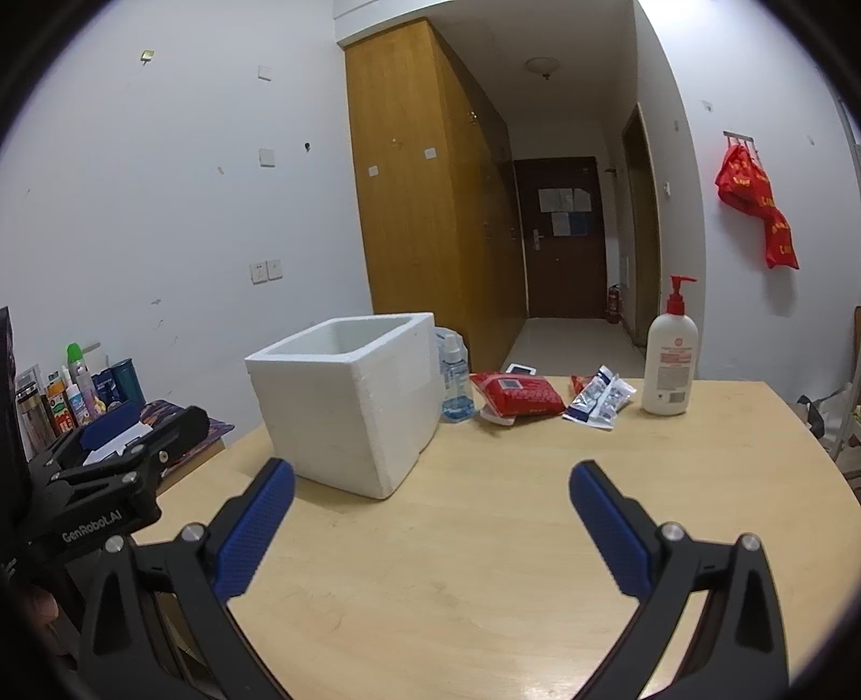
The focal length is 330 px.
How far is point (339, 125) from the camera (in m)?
1.500
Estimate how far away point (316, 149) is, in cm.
138.1
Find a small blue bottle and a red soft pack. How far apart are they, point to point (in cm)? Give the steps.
Small blue bottle: pixel (455, 377), depth ≈ 46.0 cm
Red soft pack: pixel (516, 395), depth ≈ 42.2 cm
Difference across the image ≈ 8.2 cm
Depth difference = 46.0 − 42.2 = 3.8 cm
Distance = √(difference across the image² + depth difference²) = √(8.2² + 3.8²) = 9.0 cm
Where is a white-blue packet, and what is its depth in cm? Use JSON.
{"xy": [604, 403], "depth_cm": 42.3}
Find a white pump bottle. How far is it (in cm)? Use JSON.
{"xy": [670, 358], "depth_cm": 35.9}
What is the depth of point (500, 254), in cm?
259.4
